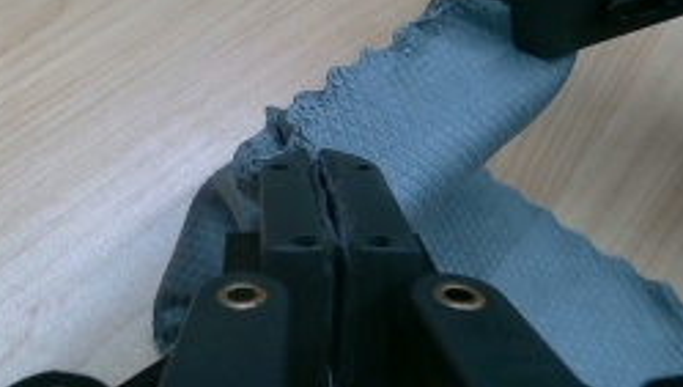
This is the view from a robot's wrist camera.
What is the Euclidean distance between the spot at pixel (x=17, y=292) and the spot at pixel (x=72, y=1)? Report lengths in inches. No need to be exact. 5 inches
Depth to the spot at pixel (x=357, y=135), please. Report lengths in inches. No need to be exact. 5 inches
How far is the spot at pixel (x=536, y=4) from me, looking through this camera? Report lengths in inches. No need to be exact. 6 inches
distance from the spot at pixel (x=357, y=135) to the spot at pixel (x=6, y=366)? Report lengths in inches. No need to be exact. 4 inches
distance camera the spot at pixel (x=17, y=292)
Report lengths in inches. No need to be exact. 6 inches
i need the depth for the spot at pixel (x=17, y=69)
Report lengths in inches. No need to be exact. 7 inches
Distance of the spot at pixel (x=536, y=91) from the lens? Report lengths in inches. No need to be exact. 6 inches
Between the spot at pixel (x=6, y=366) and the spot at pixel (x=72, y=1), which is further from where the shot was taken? the spot at pixel (x=72, y=1)
